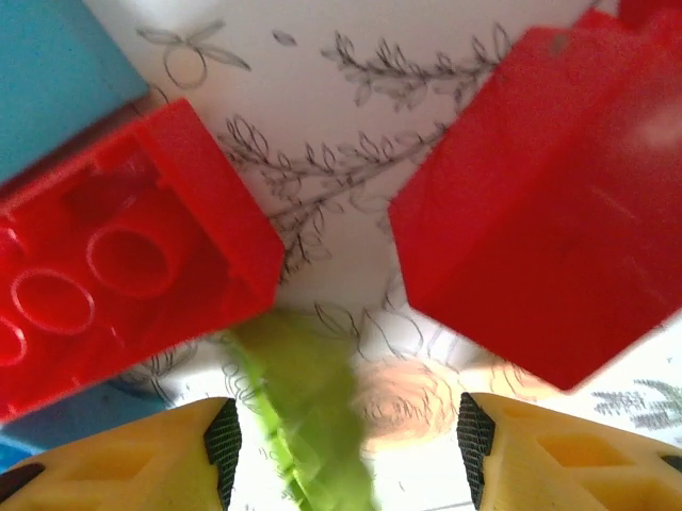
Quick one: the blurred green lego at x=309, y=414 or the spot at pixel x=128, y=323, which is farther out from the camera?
the blurred green lego at x=309, y=414
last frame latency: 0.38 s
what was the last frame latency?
The last frame latency was 0.38 s.
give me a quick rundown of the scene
Two yellow-orange gripper fingers with black ridged pads come in from the bottom, with a blurry green object between them. Red plastic blocks sit on the left and right, and there are blue pieces along the left side. The surface underneath is white with a printed pattern of leaves and branches.
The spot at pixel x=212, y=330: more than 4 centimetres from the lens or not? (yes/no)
yes
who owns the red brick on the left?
The photo can't tell me who owns it.
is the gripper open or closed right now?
It's open, with a clear gap between the two fingertips.
